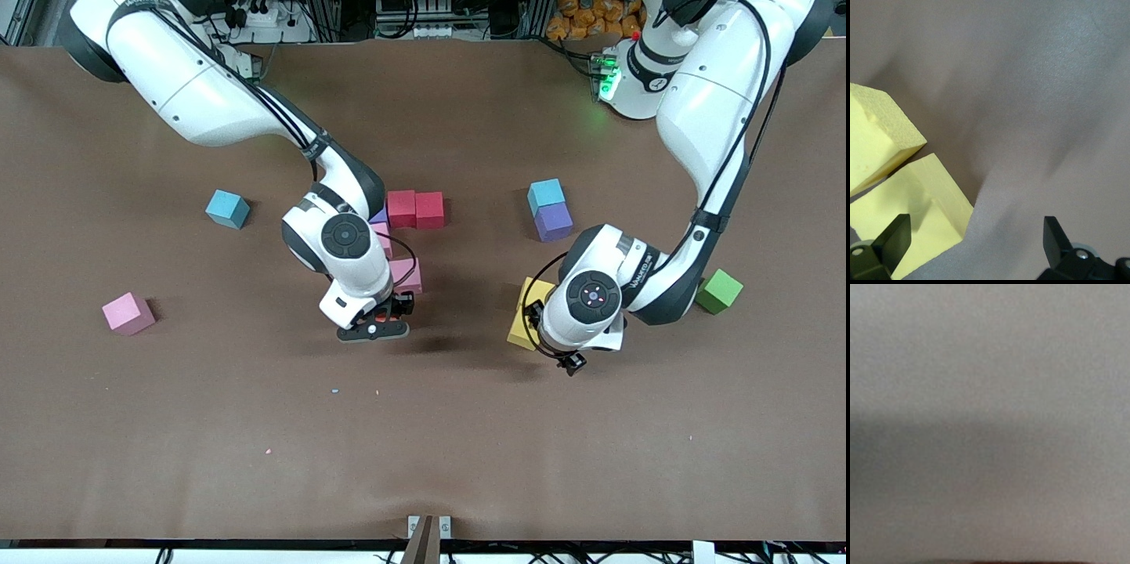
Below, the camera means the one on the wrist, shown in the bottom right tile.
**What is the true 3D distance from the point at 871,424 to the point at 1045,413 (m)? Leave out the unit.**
0.062

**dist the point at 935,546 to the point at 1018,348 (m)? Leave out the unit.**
0.075

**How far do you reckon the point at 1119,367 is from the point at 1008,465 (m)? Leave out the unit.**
0.051

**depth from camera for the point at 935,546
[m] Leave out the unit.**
0.200

